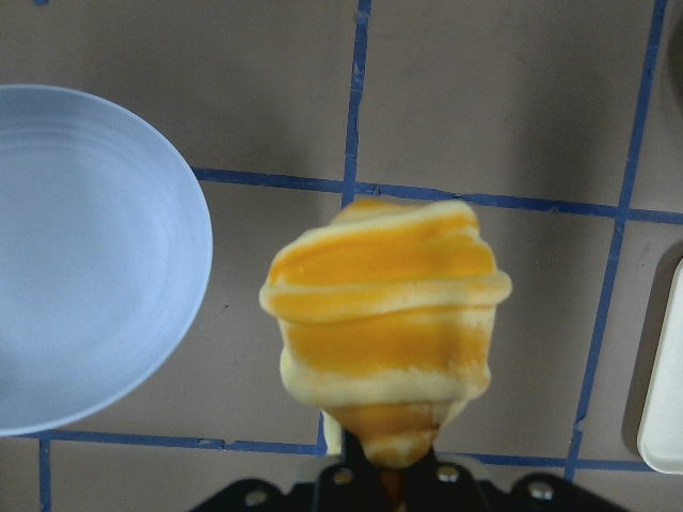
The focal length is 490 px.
The distance from the camera to the surface at column 524, row 117 is four hundred seven millimetres.
The distance from the camera to the surface at column 162, row 409 is four hundred thirty-six millimetres.
The z-distance from the camera to the surface at column 173, row 424 is four hundred forty millimetres.
Relative to the camera, the surface at column 269, row 207 sits at a depth of four hundred nine millimetres.
Measured in 3D, the distance from the surface at column 481, row 96 to the surface at column 162, row 409 is three hundred eighty-three millimetres.
From the lens, the surface at column 633, row 58 is about four hundred three millimetres away.
